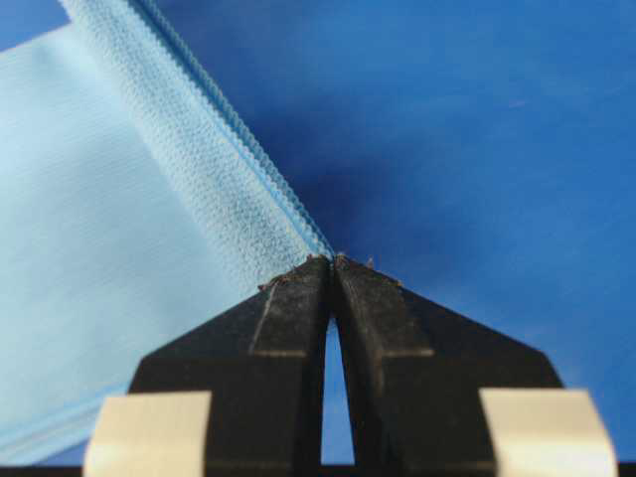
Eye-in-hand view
1. How far apart, point to point, are the point at (x=314, y=37) and the point at (x=397, y=112)? Measure in centimetres. Spell it out.
four centimetres
2. how far away is the point at (x=467, y=214) from the camera in this shot
Measure in centimetres. Spell it out.
twenty-five centimetres
3. What distance separates the point at (x=582, y=331) from the point at (x=630, y=412)? Measure in centimetres. Spell it out.
three centimetres
4. How far away does the point at (x=582, y=331) sit from the point where this was shot? Measure in centimetres. Spell it out.
twenty-four centimetres
5. From this vantage point, how far off is the point at (x=397, y=112)? Measure in centimetres. Spell it out.
twenty-five centimetres
6. Roughly how far is the point at (x=421, y=26) from the point at (x=467, y=214) in the actual scene? Measure in centimetres. Spell it out.
eight centimetres
